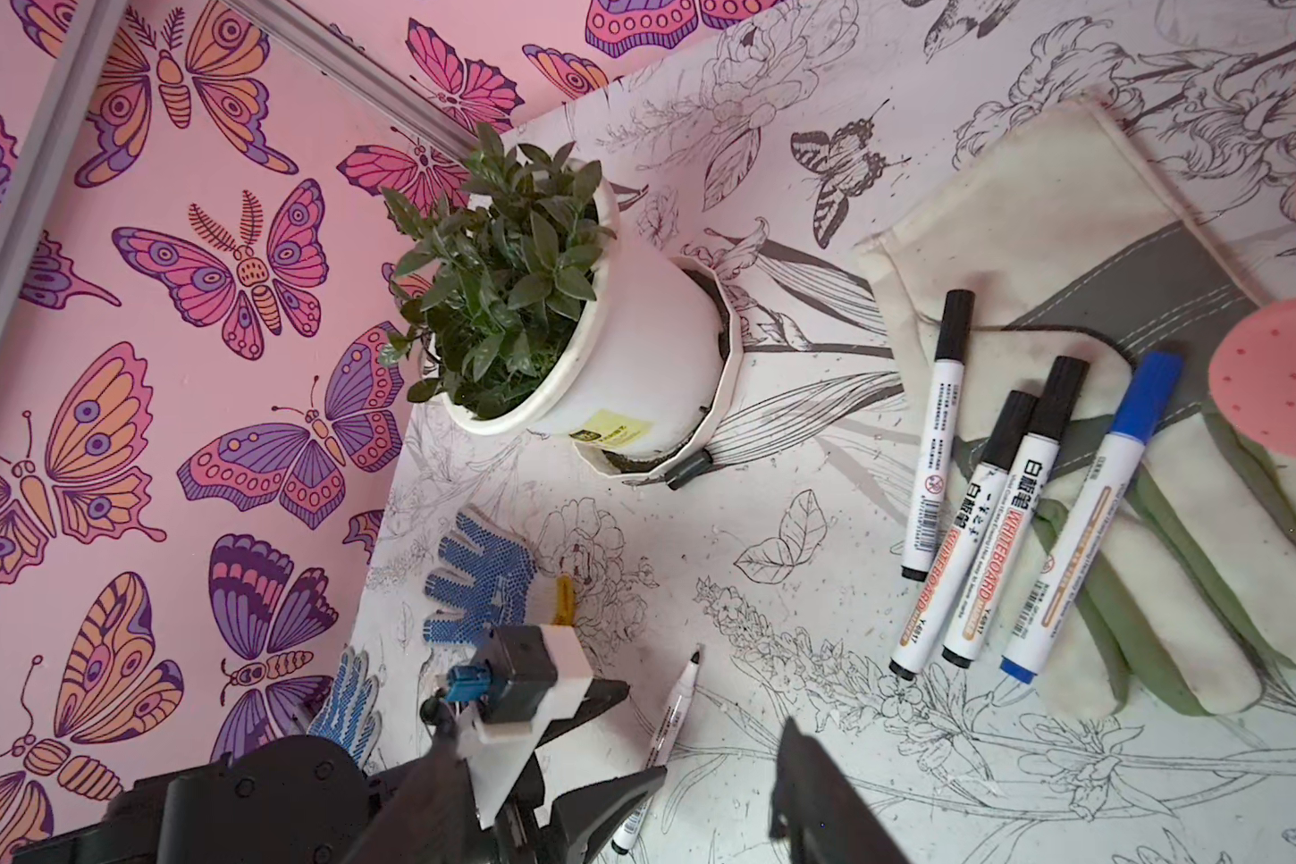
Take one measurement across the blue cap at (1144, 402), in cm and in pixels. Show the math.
True size: about 3.6 cm
Endpoints: (1127, 437), (1170, 352)
Apparent size = sqrt((1170 - 1127)^2 + (437 - 352)^2) = 95 px
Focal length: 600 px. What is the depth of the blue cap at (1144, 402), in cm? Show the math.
Depth = focal length * true size / apparent size = 600 * 3.6 / 95 = 22.7 cm
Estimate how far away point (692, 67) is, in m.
0.533
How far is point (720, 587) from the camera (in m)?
0.383
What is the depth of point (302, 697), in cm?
77.4
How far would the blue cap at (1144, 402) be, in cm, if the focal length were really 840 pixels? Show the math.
Depth = focal length * true size / apparent size = 840 * 3.6 / 95 = 31.8 cm
